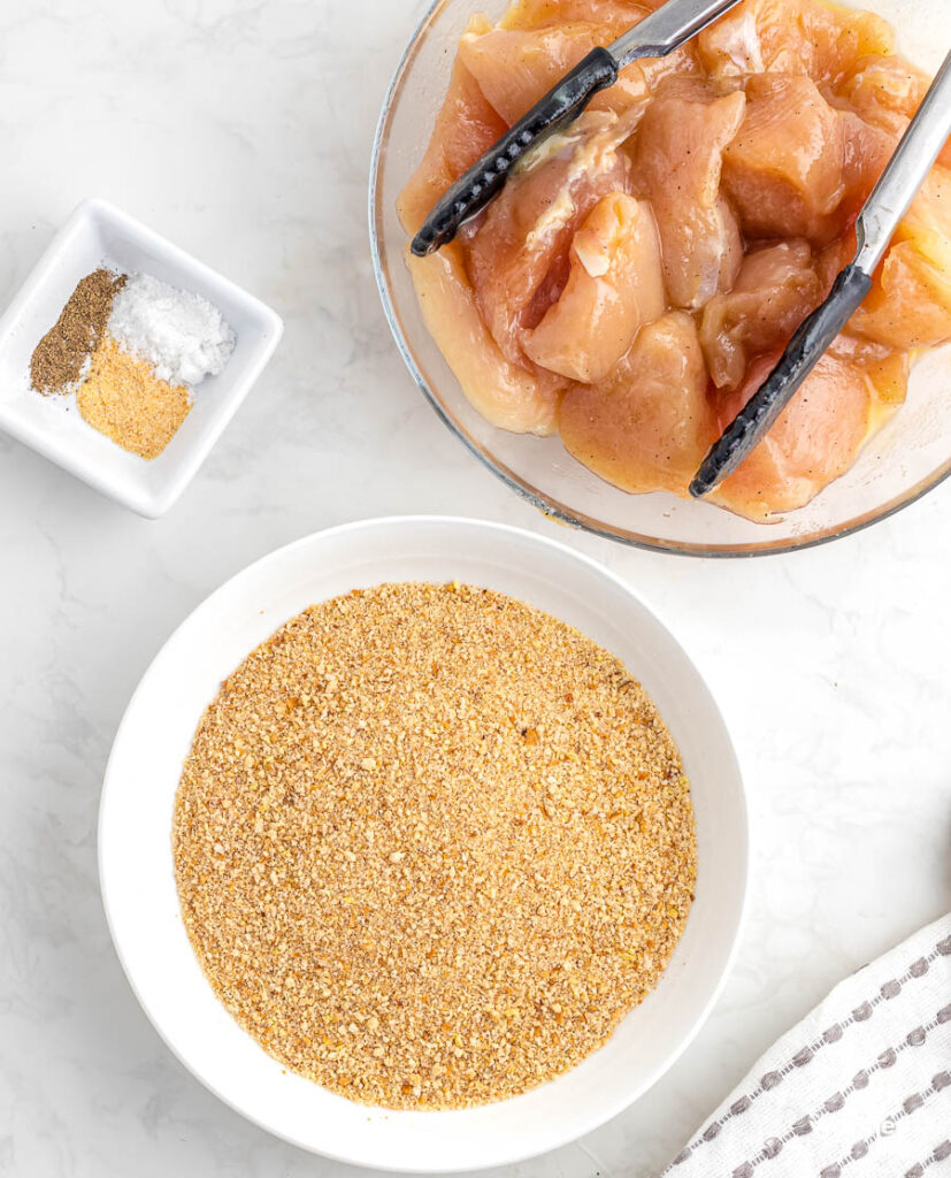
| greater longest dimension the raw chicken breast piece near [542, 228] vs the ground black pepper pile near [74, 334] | the raw chicken breast piece |
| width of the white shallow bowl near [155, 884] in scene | 0.219 m |
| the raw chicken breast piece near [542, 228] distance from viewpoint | 0.472 m |
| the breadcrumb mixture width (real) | 0.174 m |
